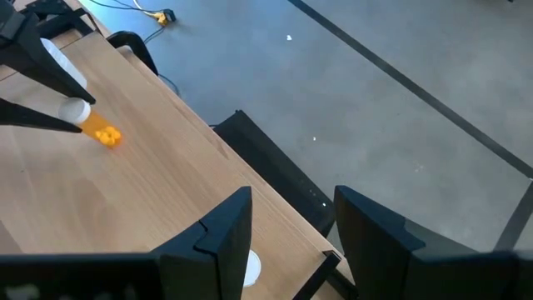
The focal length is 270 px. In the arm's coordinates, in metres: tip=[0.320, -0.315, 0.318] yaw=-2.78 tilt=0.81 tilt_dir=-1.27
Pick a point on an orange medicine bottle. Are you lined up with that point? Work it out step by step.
Orange medicine bottle: at (106, 136)
Going straight down, the gripper lands at: (270, 246)
Error right in the picture: about -0.174 m
Error up in the picture: about 0.103 m
Picture right, in the arm's axes = (cos(yaw), sin(yaw)) = (cos(-2.78), sin(-2.78)) = (-0.935, -0.354)
Picture up, in the arm's axes = (-sin(yaw), cos(yaw)) = (0.354, -0.935)
Move = error right * picture right + error up * picture up = -0.174 * (-0.935, -0.354) + 0.103 * (0.354, -0.935) = (0.199, -0.035) m
New position = tip + move = (0.320, -0.315) + (0.199, -0.035) = (0.519, -0.350) m
Distance to move = sqrt(0.199^2 + (-0.035)^2) = 0.202 m
Lined up (within 0.02 m)? 0.202 >= 0.02, so no
